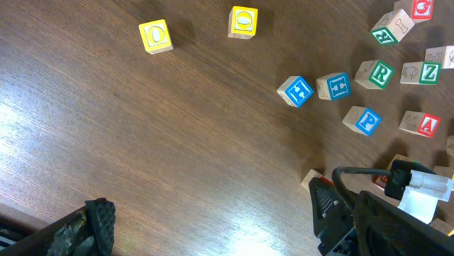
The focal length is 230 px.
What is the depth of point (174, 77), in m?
0.30
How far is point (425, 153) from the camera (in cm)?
38.0
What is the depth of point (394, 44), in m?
0.34
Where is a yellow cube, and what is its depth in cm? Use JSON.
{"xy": [243, 14], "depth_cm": 27.1}
